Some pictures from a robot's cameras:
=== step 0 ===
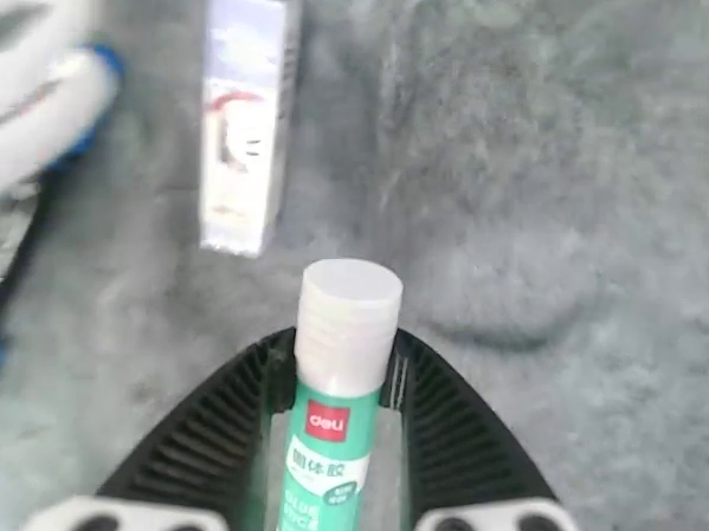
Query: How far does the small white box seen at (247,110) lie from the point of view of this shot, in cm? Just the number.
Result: 12.3
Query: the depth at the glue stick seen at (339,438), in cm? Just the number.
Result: 11.9
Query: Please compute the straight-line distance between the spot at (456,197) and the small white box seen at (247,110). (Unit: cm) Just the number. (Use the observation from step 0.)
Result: 5.8
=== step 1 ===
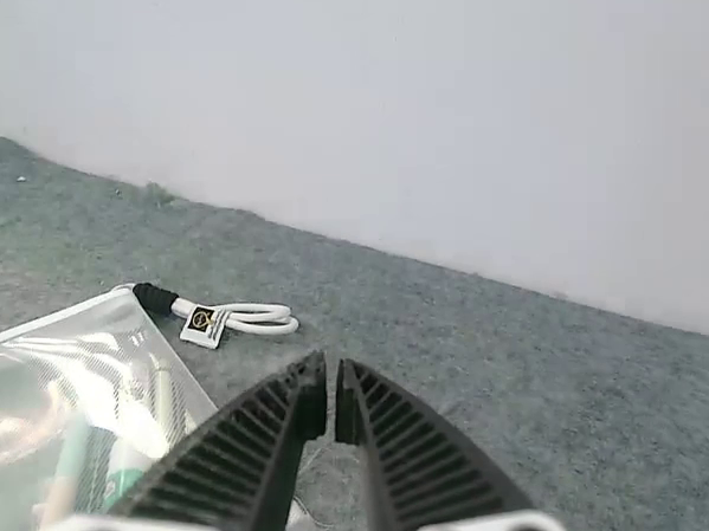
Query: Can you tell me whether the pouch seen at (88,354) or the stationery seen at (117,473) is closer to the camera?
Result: stationery
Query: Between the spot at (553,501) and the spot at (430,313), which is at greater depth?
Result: spot at (430,313)
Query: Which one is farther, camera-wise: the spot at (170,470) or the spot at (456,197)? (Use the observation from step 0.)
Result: spot at (456,197)
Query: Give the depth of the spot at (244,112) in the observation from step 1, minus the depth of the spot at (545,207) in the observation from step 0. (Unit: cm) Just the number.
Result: 38.0
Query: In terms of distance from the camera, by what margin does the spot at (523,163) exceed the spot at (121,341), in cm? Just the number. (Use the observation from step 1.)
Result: 9.1
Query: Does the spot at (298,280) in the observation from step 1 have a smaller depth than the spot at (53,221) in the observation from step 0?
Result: No.
